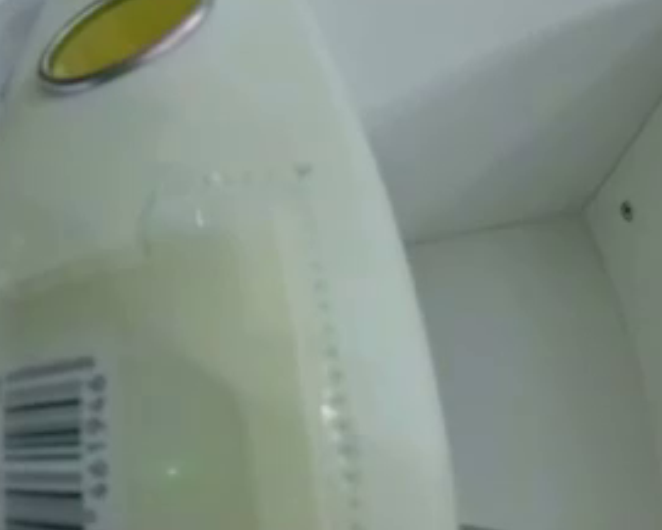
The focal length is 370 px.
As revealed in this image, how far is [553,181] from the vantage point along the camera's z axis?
11.66 inches

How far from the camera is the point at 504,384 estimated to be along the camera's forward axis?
0.292 m

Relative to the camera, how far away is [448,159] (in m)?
0.250

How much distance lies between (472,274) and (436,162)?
123 millimetres

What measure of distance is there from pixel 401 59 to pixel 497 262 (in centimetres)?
21.5

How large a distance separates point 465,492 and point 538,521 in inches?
2.58

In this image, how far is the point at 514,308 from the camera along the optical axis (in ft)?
1.041

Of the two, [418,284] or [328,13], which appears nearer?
[328,13]

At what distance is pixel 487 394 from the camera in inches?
11.39

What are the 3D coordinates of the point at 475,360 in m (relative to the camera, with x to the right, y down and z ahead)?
(0.120, 0.073, 0.302)

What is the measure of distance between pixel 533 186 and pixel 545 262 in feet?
0.241

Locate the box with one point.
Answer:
(199, 370)

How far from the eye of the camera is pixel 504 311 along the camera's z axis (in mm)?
317

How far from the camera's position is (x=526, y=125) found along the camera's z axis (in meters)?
0.234

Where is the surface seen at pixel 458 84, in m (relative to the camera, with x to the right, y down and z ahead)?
(0.069, -0.095, 0.196)

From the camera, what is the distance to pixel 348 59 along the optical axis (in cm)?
16.9

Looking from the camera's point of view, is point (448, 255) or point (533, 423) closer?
point (533, 423)

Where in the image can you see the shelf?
(658, 221)

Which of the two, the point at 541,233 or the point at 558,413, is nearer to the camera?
the point at 558,413
